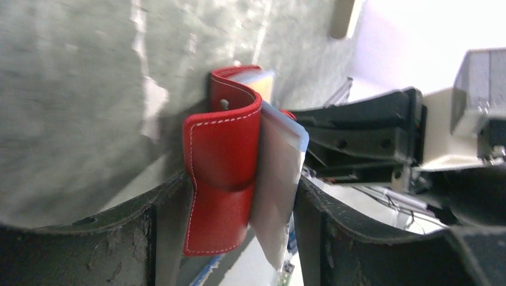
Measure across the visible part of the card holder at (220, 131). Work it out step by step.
True size ≈ 12.2 cm
Opposite edges: (212, 254), (225, 68)
Size in pixels = √((225 - 212)² + (254 - 68)²) = 186 px
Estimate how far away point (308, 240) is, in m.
0.10
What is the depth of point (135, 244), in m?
0.07
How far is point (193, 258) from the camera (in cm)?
23.8
